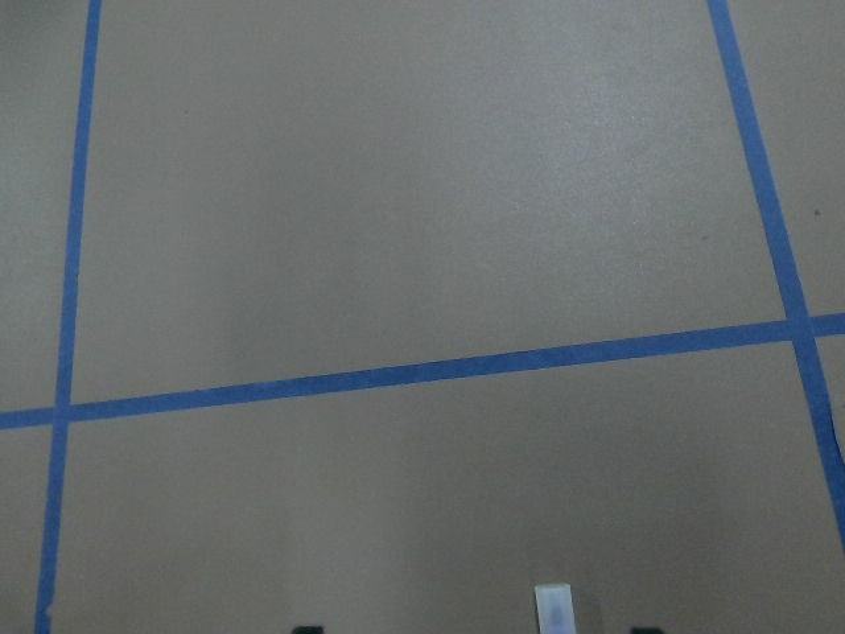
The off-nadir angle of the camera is 18°.
